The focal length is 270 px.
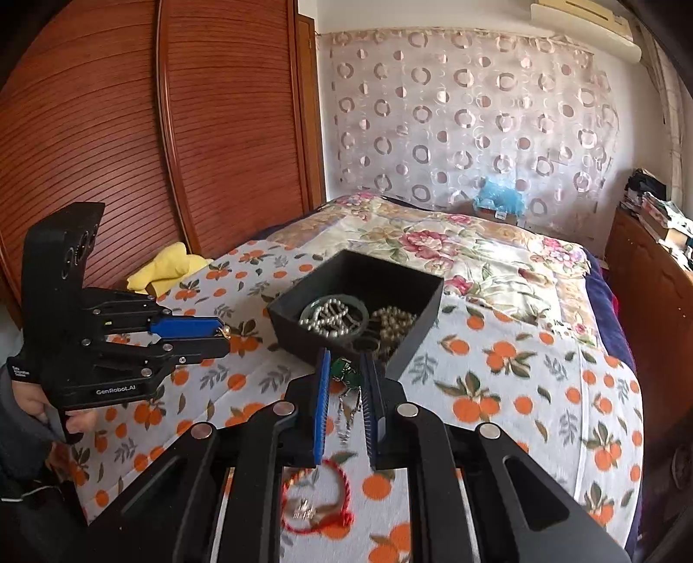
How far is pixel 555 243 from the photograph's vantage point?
0.996m

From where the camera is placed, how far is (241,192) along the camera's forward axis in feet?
3.301

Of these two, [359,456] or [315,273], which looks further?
[315,273]

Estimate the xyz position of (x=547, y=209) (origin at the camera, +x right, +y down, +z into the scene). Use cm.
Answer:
(144.7, -59.4, 143.3)

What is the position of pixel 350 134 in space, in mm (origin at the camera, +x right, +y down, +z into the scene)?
(43, -1308, 1930)

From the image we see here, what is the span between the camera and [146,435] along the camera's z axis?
7.21 inches

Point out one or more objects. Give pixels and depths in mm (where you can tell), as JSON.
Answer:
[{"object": "box", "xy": [415, 338]}, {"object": "red cord bracelet", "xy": [315, 502]}, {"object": "blue packet", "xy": [497, 201], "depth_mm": 1593}, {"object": "green-stone chain necklace", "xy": [344, 372]}, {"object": "wooden wardrobe", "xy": [129, 129]}]

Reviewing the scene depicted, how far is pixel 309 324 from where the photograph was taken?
0.265 meters

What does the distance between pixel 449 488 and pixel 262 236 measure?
43.51 inches

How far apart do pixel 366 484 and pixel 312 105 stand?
2380 millimetres

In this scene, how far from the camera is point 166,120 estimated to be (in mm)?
590

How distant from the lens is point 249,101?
2.793ft

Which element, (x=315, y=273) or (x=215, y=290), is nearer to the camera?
(x=315, y=273)

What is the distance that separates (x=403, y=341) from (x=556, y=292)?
2.967ft

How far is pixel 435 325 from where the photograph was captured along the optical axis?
0.284 metres

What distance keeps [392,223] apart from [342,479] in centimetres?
120.7

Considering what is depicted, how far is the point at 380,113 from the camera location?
171.8 cm

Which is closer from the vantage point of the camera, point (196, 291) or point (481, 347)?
point (481, 347)
